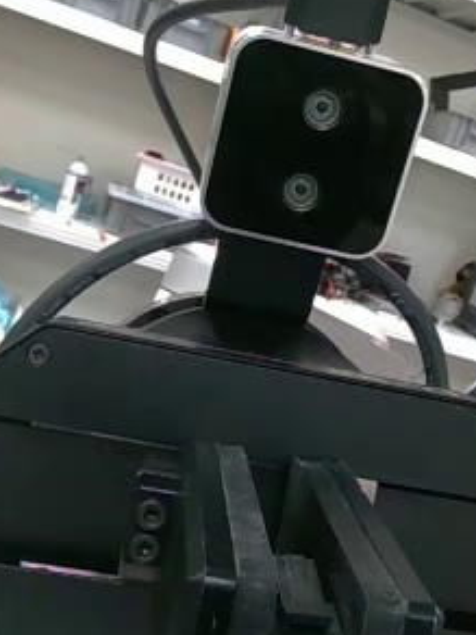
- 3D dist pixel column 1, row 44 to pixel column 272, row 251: 2584 millimeters
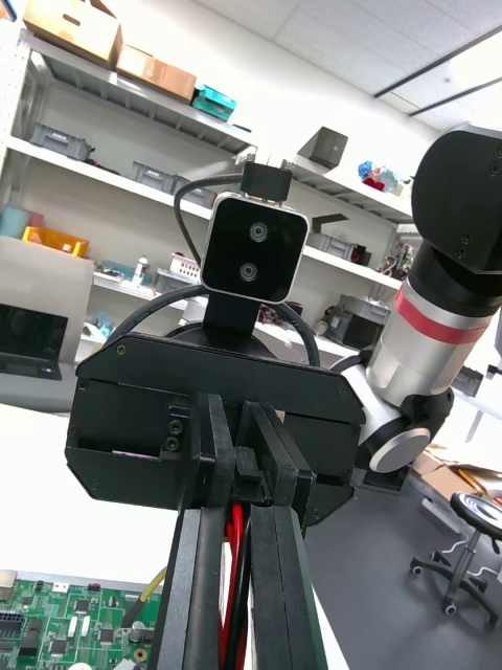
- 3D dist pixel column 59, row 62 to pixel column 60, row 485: 2178 millimeters
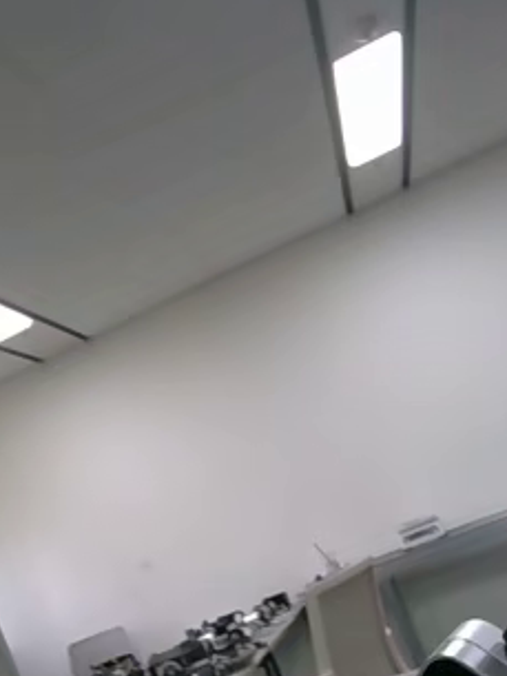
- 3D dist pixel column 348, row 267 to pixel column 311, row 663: 2444 millimeters
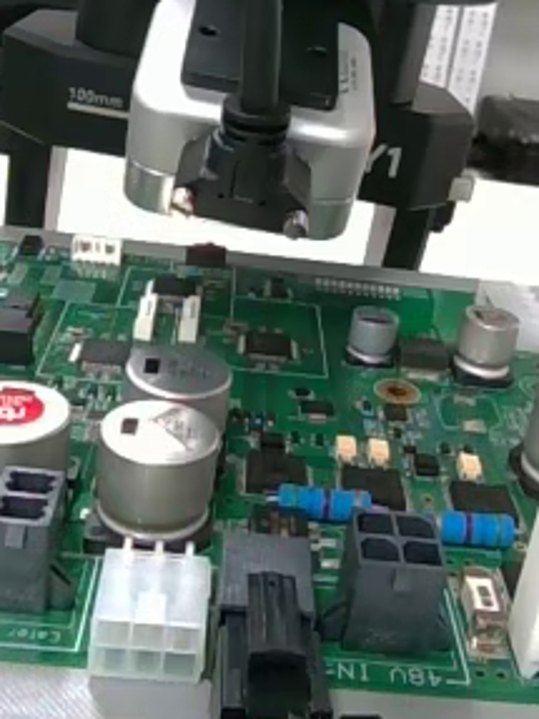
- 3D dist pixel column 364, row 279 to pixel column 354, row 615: 138 millimeters
